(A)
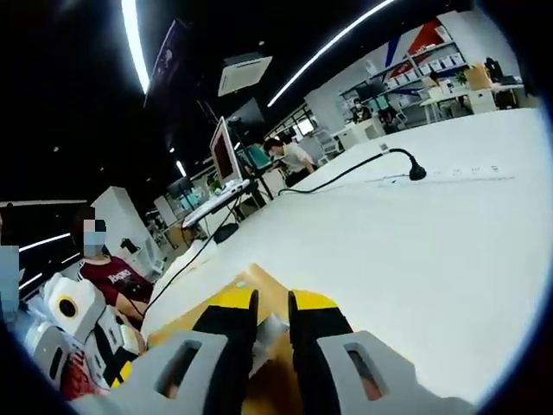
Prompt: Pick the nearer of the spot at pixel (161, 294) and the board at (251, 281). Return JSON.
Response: {"result": "board at (251, 281)"}

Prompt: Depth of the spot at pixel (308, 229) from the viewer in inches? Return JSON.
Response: {"result_in": 13.0}

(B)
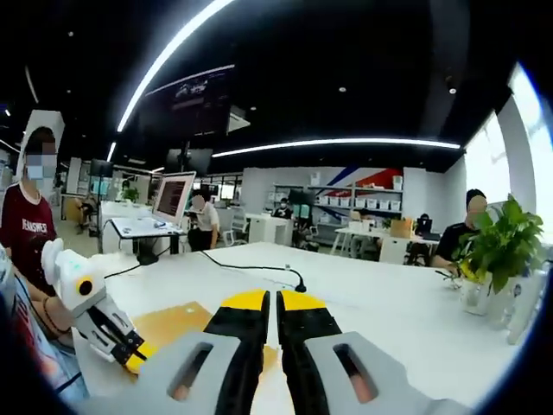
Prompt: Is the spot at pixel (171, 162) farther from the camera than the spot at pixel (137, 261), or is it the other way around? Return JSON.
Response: {"result": "spot at pixel (171, 162)"}

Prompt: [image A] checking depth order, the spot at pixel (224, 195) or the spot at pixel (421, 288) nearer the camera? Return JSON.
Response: {"result": "spot at pixel (421, 288)"}

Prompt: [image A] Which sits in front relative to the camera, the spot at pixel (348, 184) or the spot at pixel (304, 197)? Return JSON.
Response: {"result": "spot at pixel (348, 184)"}

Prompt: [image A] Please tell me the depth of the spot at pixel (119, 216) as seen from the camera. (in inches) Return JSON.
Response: {"result_in": 122.6}

